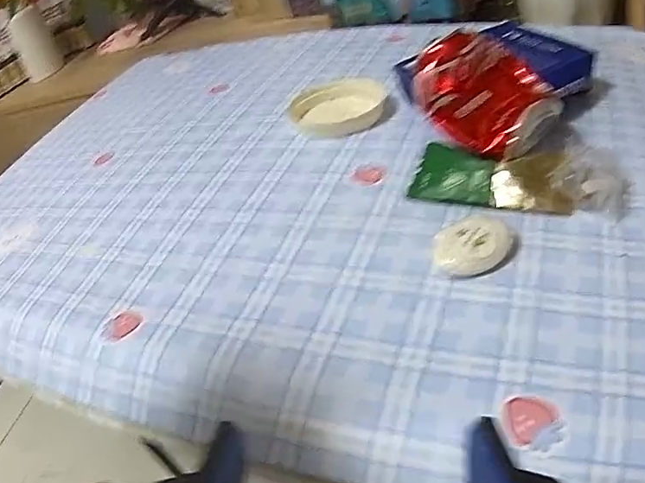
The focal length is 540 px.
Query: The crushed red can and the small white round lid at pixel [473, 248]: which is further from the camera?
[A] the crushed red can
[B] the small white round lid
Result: A
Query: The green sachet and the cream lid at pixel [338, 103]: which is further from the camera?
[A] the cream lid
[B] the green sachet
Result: A
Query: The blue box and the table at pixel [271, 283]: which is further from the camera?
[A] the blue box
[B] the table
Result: A
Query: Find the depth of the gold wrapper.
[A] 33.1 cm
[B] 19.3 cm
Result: A
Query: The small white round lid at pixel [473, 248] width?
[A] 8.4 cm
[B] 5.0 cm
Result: B
